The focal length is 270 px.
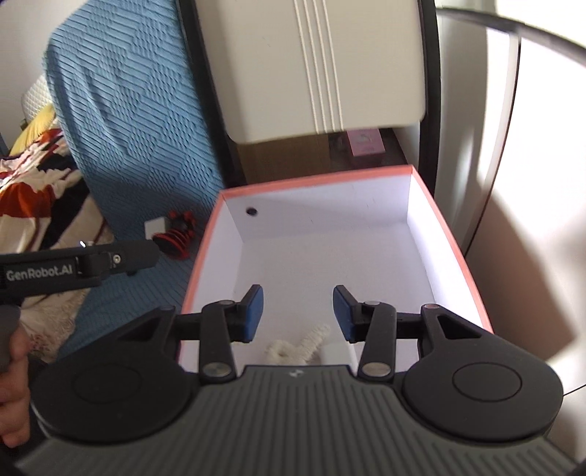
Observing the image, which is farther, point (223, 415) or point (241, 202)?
point (241, 202)

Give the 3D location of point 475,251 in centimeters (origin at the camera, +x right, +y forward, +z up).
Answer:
(36.5, 46.7, -5.5)

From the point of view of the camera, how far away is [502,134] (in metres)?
0.318

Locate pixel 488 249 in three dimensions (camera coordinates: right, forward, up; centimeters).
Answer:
(35.9, 41.6, -4.7)

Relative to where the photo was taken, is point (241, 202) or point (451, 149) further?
point (451, 149)

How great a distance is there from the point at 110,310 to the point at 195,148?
0.352 meters

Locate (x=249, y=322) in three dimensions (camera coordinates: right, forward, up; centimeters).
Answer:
(-1.7, 9.1, -3.5)

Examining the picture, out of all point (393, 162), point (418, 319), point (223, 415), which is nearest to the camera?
point (223, 415)

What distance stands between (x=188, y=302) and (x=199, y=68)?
30.6 centimetres

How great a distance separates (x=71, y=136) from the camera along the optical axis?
393 mm

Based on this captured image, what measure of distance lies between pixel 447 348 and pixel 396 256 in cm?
37.3

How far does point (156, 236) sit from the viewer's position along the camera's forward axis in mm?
451

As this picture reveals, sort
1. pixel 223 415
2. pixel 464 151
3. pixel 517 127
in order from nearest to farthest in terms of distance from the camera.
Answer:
pixel 223 415 < pixel 517 127 < pixel 464 151

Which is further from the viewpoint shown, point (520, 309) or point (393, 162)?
point (393, 162)

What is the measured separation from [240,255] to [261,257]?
0.039 metres

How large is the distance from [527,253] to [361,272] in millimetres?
270

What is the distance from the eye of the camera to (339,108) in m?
0.356

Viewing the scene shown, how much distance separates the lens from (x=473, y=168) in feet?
1.437

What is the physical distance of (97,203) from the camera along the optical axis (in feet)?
1.626

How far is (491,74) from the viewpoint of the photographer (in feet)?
0.968

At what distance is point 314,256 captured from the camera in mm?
443

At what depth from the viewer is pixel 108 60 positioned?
12.09 inches

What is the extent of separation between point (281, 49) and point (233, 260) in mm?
327
